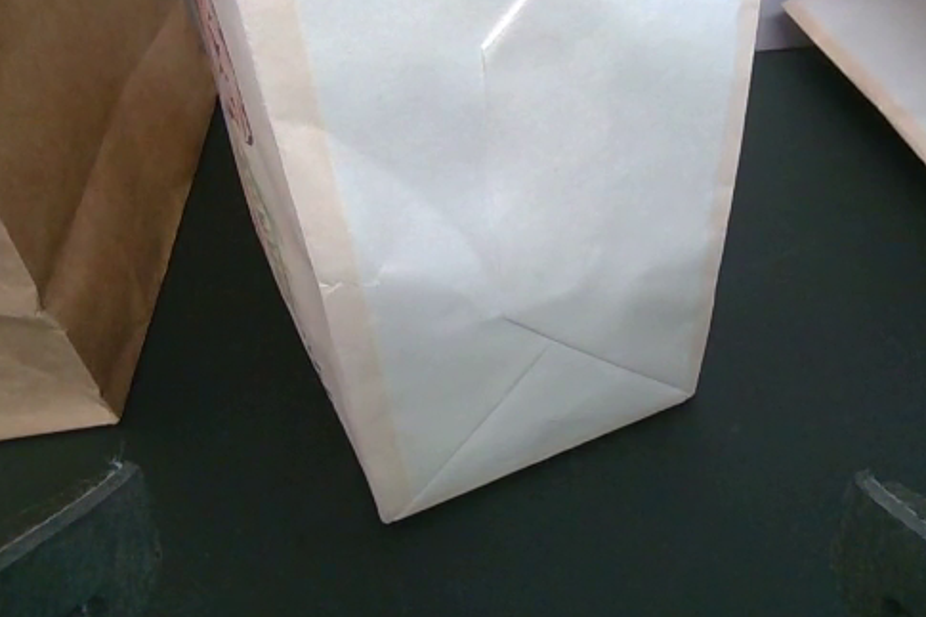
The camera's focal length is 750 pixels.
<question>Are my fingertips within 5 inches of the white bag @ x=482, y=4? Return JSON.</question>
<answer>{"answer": true}</answer>
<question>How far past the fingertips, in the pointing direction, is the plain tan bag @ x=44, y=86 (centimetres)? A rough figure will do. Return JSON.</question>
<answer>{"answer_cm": 17}</answer>
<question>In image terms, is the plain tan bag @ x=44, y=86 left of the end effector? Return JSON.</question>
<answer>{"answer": true}</answer>
